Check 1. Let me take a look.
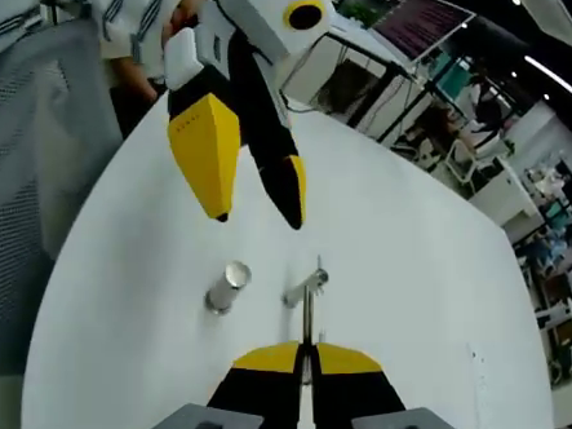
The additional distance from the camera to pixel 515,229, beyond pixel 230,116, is 260 cm.
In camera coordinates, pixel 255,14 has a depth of 14 cm.
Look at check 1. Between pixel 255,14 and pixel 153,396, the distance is 27 cm.
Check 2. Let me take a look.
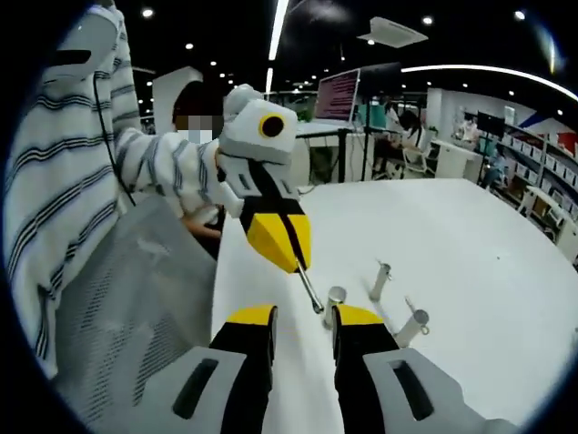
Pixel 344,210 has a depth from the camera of 46 cm.
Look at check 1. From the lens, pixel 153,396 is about 16 cm away.
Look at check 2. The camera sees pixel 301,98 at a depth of 474 cm.
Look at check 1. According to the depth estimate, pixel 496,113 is 169 cm from the camera.
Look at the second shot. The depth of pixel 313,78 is 442 cm.
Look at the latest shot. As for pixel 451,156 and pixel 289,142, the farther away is pixel 451,156.
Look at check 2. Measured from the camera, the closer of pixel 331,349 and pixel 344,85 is pixel 331,349.
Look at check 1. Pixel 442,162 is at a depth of 221 cm.
